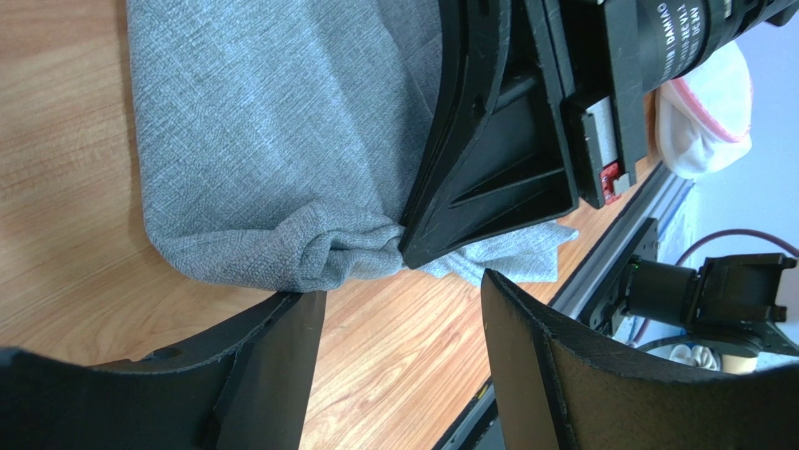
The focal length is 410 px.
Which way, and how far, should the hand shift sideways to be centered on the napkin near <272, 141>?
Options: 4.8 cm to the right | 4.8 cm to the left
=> 4.8 cm to the left
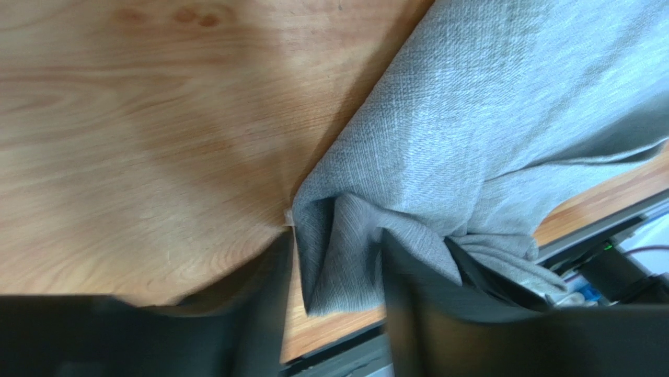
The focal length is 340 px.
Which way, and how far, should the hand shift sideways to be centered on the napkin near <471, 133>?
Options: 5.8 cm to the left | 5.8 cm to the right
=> 5.8 cm to the right
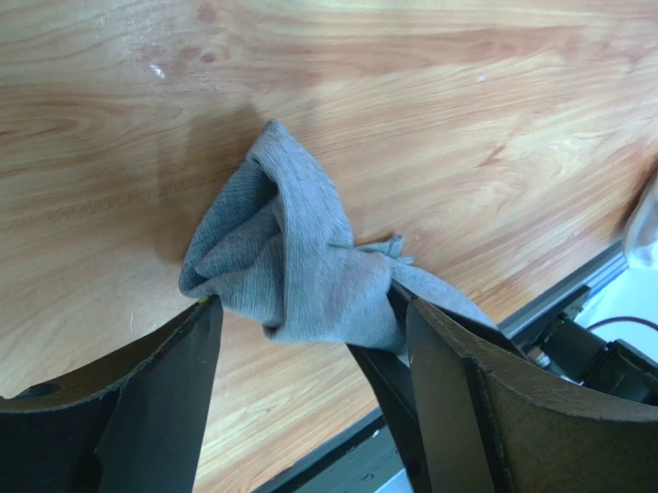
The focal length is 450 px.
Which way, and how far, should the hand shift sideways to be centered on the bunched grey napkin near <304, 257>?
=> 0.4 cm to the left
